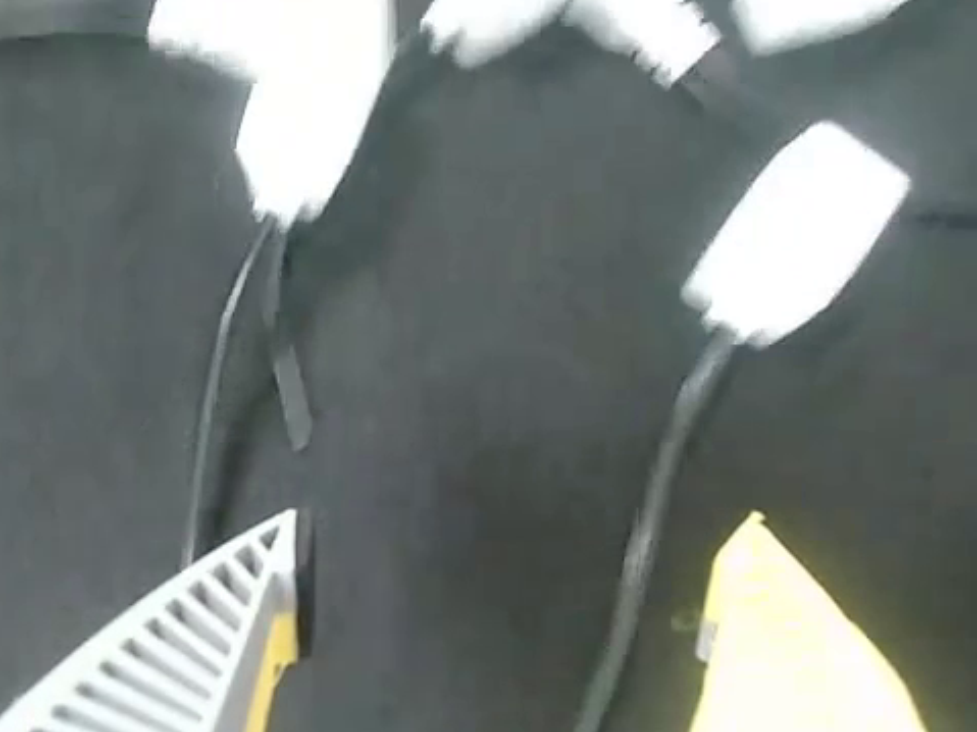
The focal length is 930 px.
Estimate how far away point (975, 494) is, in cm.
24.5
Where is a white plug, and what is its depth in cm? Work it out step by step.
Position in the image: (814, 215)
Opposite edges: (741, 202), (847, 278)
Size in the image = sqrt((847 - 741)^2 + (278 - 202)^2) = 130 px
Physical size ≈ 3.3 cm
Depth = focal length * physical size / size in the image = 930 * 3.3 / 130 = 23.6 cm
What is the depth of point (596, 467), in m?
0.239
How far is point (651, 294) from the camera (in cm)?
25.5
